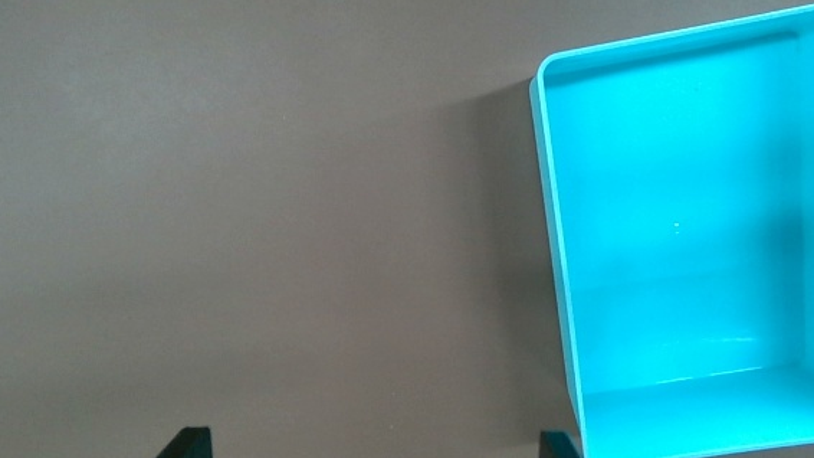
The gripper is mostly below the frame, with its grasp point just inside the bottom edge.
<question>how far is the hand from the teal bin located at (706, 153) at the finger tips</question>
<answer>roughly 42.8 cm</answer>
